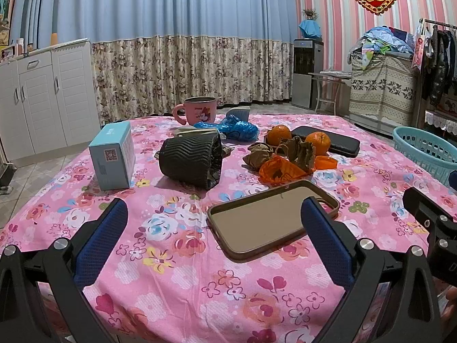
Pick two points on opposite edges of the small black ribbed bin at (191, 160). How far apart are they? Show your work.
Actual size ≈ 9.3 cm
Edge pixels: (159, 150), (222, 161)
Size in pixels = √((222 − 159)² + (161 − 150)²) = 64 px
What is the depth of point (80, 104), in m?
1.44
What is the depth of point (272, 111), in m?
2.67
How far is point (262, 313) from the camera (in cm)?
11.1
